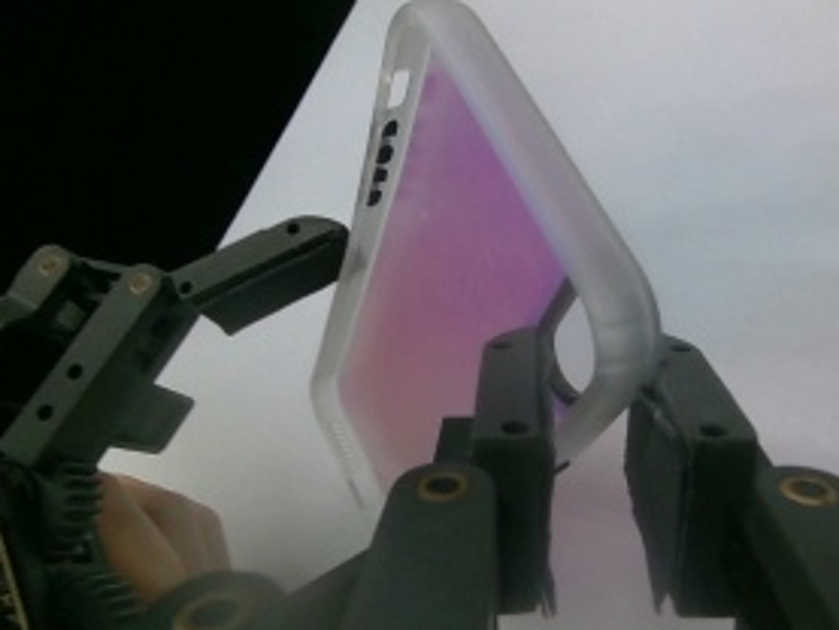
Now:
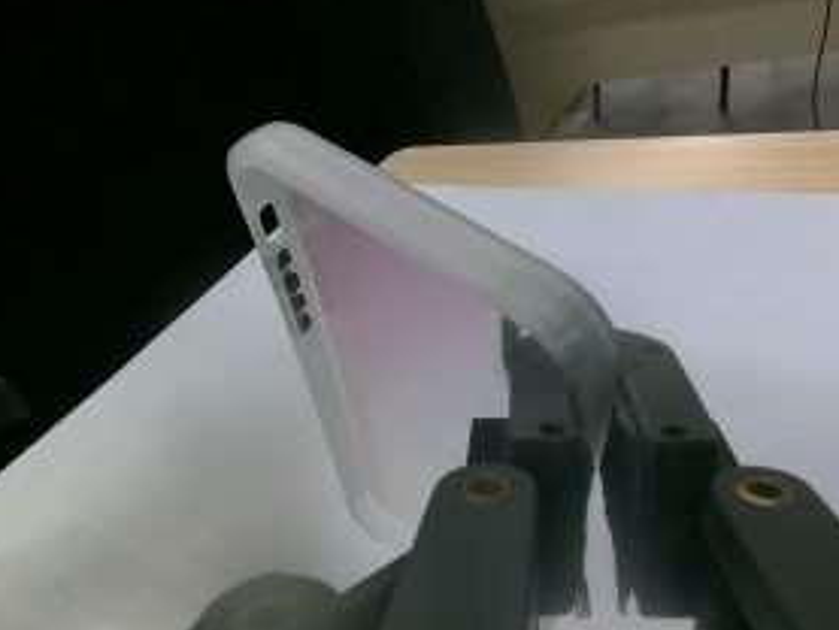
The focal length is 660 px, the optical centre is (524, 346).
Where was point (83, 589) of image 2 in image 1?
[262, 422]
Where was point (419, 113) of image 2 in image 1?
out of view
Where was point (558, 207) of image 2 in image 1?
out of view
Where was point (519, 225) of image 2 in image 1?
out of view
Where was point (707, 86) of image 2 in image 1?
out of view
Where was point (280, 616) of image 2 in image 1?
on the gripper
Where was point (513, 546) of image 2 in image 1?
on the gripper
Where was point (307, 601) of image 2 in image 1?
on the gripper
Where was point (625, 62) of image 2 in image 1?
out of view
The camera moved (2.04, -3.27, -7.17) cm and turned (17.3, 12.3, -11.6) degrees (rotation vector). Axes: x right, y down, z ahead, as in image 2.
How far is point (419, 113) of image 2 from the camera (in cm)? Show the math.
In image 1: out of view, so can't triangulate
Depth by eye ~ 125.2 cm
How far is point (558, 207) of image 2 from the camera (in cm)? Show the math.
In image 1: out of view, so can't triangulate
Depth by eye ~ 45.7 cm
